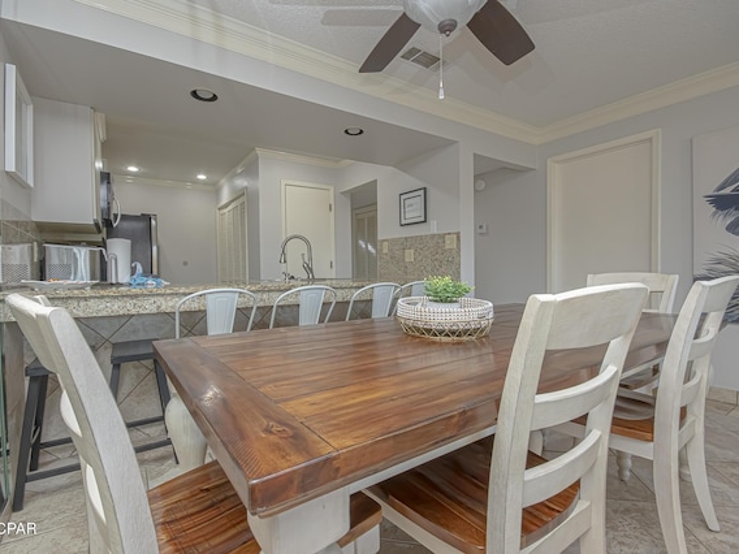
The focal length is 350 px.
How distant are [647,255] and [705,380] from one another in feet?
7.65

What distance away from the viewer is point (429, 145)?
10.8ft

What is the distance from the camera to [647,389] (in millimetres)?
1751

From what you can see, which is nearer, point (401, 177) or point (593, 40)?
point (593, 40)

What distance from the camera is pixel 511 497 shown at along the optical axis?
64 cm

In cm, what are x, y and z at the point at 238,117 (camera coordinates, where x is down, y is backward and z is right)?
(-119, -260, -98)

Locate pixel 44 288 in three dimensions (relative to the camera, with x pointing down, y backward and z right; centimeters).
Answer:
(6, -172, -163)

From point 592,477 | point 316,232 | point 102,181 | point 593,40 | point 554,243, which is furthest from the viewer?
point 316,232

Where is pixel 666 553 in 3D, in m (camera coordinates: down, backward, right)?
(0.97, -1.27, 1.04)

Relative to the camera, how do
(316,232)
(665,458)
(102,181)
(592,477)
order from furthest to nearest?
1. (316,232)
2. (102,181)
3. (665,458)
4. (592,477)

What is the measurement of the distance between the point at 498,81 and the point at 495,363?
261cm

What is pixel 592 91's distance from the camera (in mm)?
2973

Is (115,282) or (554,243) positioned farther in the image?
(554,243)

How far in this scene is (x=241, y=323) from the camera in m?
2.31

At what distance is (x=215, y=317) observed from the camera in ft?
5.73

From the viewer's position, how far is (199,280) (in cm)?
652

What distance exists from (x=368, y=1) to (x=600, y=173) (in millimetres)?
2735

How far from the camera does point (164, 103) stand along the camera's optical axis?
232 cm

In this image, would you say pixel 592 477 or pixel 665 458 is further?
pixel 665 458

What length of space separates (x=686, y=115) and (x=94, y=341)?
4.46 metres

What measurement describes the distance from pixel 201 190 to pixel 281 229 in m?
2.91

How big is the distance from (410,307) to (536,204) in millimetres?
3287

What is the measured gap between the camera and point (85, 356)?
0.46 m
